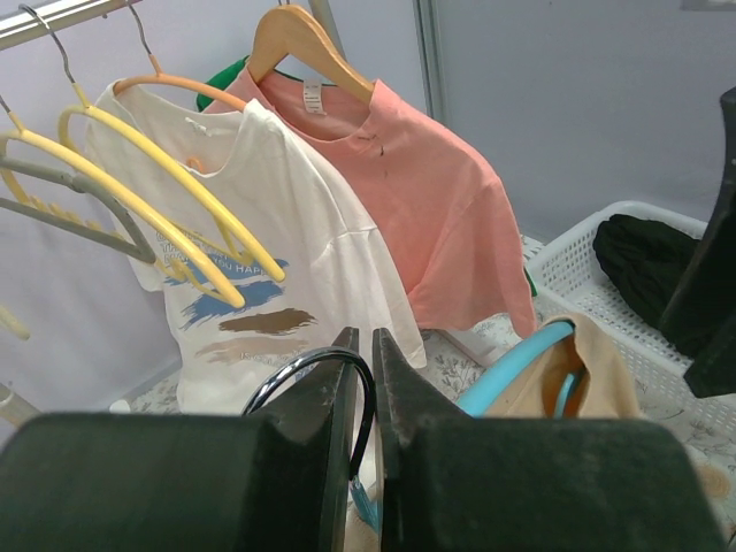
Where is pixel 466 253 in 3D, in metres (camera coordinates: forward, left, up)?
(0.494, -0.105, 0.032)

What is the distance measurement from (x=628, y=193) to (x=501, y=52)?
0.32 m

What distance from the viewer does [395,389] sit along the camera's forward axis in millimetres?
93

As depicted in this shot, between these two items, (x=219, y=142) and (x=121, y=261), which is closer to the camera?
(x=219, y=142)

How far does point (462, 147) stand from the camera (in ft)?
1.38

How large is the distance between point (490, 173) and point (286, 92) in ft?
0.85

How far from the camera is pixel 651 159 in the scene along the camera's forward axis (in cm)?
65.6

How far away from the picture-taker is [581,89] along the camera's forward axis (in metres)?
0.68

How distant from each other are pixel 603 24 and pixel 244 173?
54.0 cm

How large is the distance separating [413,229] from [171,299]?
0.36 metres

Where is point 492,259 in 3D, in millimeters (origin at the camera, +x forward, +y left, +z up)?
(485, -132, 25)

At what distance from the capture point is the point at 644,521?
30mm

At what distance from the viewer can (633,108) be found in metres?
0.64

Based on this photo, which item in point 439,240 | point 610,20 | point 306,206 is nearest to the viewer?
point 306,206

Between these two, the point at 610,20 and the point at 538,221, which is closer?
the point at 610,20

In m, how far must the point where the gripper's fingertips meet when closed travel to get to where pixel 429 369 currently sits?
0.55

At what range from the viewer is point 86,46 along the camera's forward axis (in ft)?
1.80

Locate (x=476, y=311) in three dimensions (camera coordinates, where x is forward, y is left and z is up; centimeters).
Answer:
(57.2, -13.5, -3.7)

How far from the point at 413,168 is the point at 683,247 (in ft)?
1.38

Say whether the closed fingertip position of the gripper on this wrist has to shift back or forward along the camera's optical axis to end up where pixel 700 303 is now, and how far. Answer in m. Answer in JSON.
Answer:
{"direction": "forward", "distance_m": 0.070}

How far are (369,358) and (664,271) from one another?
0.44 meters

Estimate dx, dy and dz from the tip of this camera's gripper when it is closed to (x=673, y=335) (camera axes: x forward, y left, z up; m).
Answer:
(0.082, -0.162, -0.009)

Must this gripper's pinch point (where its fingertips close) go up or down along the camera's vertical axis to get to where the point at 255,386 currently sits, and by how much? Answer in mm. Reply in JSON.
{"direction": "down", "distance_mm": 141}

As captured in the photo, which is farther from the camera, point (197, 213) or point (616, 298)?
point (616, 298)

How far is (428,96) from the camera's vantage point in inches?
35.84

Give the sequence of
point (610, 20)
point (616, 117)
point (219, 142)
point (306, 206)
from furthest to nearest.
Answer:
point (616, 117)
point (610, 20)
point (219, 142)
point (306, 206)

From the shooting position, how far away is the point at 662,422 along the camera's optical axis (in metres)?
0.55
